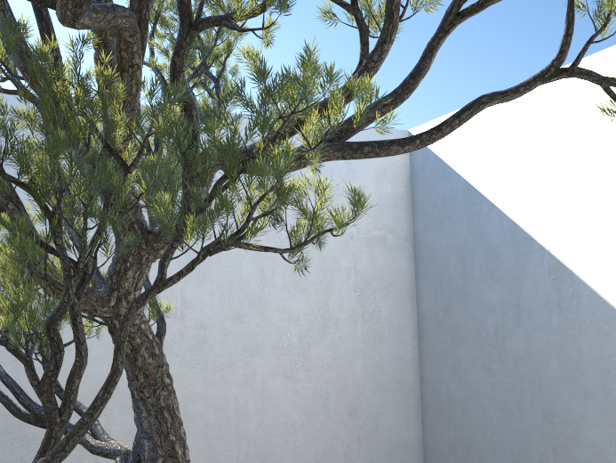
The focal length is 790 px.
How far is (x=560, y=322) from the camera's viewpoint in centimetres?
489

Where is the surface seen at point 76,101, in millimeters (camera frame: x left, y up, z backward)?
(418, 232, -1433)

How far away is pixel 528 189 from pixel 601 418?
1.50 meters

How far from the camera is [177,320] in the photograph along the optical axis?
16.7 feet

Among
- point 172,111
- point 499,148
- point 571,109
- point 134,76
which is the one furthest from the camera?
point 499,148

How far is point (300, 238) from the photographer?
1.33m

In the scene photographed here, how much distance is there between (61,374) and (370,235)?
2495 mm

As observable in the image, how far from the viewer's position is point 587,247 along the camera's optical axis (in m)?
4.76

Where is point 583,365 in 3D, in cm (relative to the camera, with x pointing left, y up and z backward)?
(-163, -80, -472)

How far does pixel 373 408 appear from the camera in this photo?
5764 mm

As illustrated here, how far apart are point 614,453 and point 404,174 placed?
2.61 metres

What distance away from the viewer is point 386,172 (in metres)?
6.10

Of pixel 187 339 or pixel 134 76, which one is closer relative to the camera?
pixel 134 76

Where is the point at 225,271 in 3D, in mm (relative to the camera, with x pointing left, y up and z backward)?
(559, -266, -5308)

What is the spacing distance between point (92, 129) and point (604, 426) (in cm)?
399

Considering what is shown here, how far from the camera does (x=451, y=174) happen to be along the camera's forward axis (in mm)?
5816

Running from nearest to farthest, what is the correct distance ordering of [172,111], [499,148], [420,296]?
[172,111], [499,148], [420,296]

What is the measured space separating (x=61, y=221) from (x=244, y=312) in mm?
4071

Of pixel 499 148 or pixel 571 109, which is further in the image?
pixel 499 148

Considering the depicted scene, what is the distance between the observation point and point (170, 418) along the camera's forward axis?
1.99 metres

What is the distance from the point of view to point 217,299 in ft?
17.2

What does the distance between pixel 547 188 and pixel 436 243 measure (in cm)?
107

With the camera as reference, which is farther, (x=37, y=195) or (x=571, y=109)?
(x=571, y=109)
